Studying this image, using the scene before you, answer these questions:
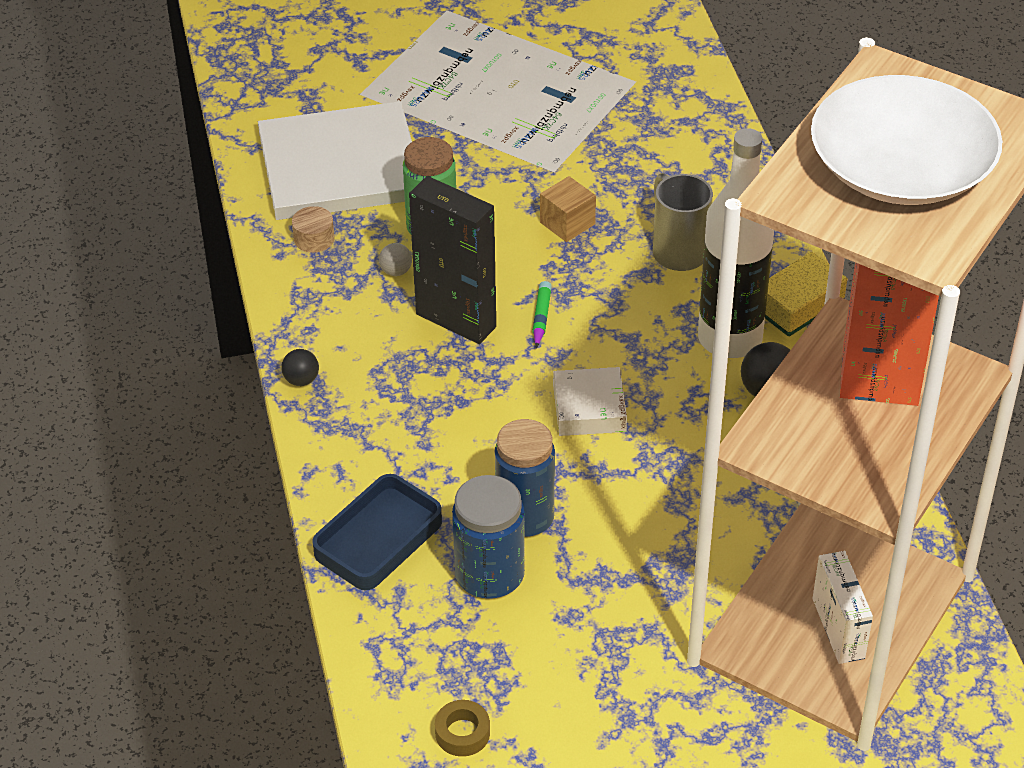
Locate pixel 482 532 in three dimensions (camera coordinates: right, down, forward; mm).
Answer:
(-30, 150, 2215)

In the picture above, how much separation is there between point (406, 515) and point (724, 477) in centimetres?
35.2

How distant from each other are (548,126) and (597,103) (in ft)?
0.258

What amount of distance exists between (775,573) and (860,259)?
25.06 inches

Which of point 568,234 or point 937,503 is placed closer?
point 937,503

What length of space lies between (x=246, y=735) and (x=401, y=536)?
1.026 m

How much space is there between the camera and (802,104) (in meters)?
4.261

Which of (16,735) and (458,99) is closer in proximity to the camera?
(458,99)

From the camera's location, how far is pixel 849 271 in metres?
3.940

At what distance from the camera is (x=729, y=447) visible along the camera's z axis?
2.012 metres

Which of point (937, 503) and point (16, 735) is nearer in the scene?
point (937, 503)

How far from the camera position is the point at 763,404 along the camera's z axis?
204.8 centimetres

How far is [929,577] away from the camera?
2297 millimetres

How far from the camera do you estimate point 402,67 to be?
2.902 meters

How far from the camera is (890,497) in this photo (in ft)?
6.460

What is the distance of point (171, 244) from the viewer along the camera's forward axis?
4.005m

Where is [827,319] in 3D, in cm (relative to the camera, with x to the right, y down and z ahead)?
(30.6, -6.3, 212.4)
